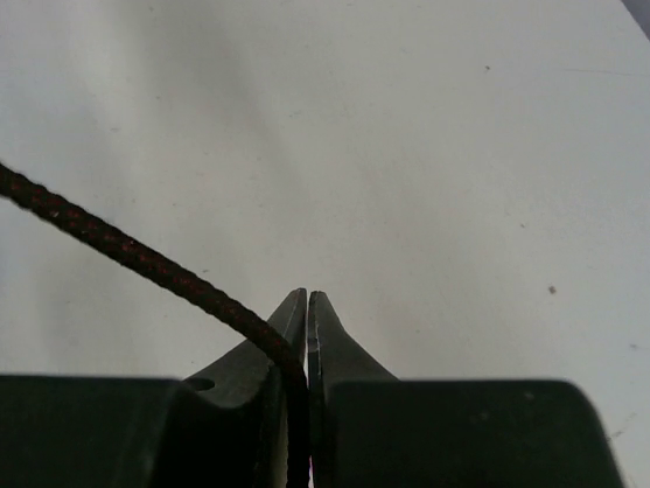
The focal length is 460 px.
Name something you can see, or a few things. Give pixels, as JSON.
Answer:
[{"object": "cord", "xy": [105, 238]}]

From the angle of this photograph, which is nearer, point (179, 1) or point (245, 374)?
point (245, 374)

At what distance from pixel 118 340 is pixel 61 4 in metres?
0.312

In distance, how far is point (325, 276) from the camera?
35.0 centimetres

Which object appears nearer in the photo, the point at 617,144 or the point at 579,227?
the point at 579,227

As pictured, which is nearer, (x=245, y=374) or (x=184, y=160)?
(x=245, y=374)

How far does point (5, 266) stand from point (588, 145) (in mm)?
485

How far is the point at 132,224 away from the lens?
0.354 meters

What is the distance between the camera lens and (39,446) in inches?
1.21

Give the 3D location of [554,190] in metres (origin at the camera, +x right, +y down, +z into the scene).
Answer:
(0.194, -0.045, 0.382)

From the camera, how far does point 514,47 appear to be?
42.6 centimetres

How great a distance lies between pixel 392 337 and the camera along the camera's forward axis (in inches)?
13.31

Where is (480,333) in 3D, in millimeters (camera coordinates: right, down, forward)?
(117, 67, 342)

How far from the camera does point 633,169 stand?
0.393 m

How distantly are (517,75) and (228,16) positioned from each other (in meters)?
0.270

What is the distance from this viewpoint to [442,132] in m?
0.393

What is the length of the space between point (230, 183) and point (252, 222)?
0.124ft

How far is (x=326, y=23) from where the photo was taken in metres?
0.422
